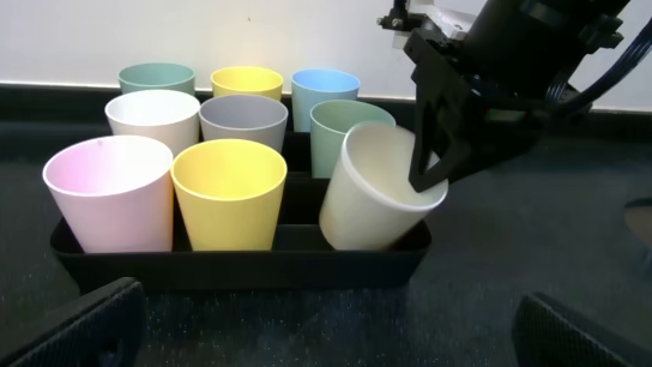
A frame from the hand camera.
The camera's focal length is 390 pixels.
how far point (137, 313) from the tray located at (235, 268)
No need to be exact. 7 inches
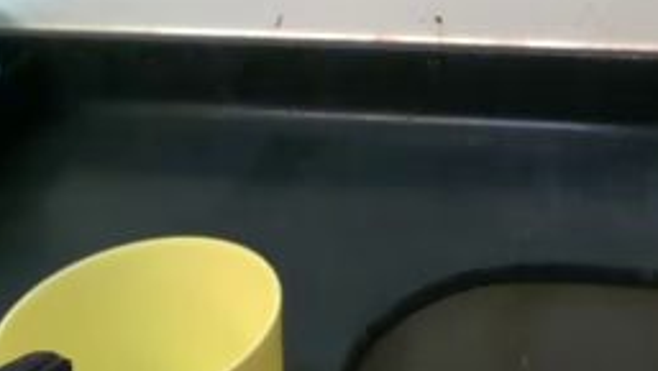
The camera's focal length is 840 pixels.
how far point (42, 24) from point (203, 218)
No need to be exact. 8 inches
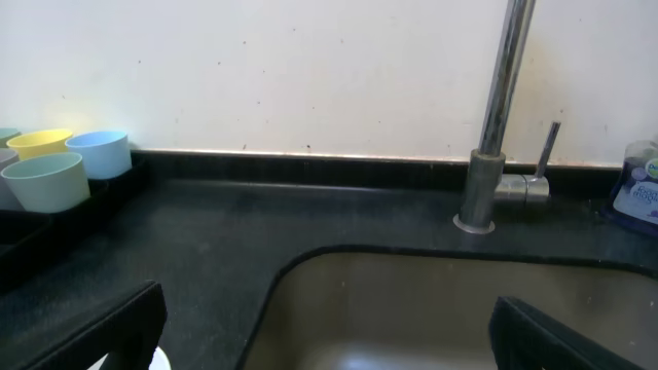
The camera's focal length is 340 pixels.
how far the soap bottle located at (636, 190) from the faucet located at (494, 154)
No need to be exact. 7 inches
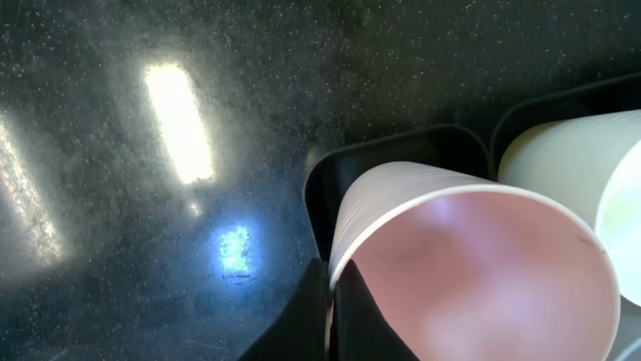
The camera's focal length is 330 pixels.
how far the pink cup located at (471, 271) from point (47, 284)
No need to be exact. 9 inches
